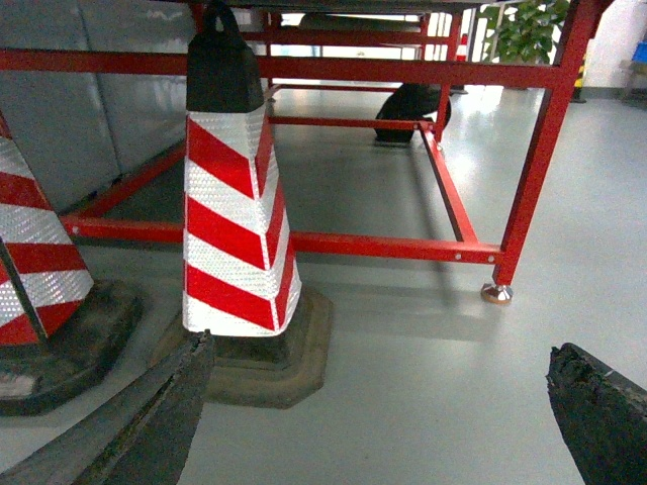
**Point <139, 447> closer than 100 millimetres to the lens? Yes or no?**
yes

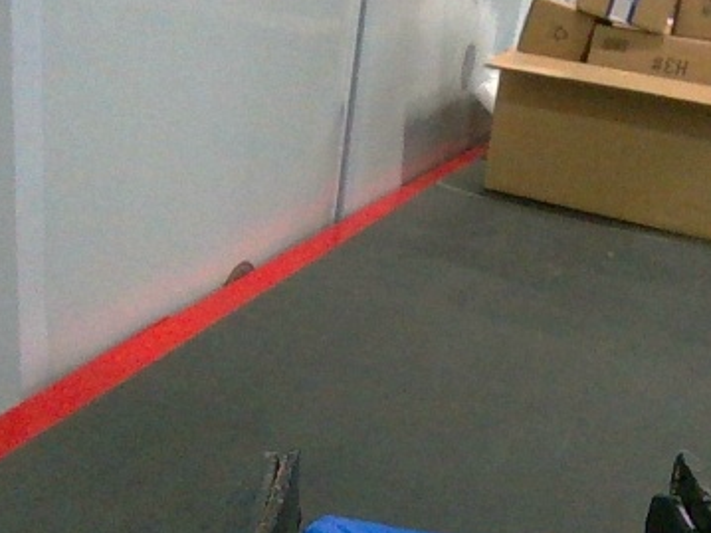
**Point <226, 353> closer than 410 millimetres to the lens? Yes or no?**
no

